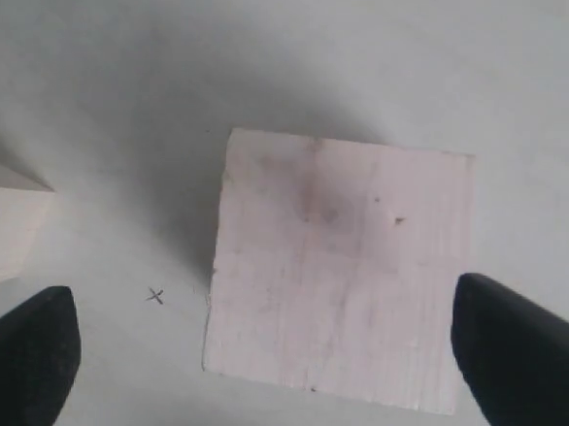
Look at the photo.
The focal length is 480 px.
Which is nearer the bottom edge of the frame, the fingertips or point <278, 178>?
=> the fingertips
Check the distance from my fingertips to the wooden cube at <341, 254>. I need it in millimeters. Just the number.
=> 36
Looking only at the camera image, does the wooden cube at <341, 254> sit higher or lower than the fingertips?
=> higher
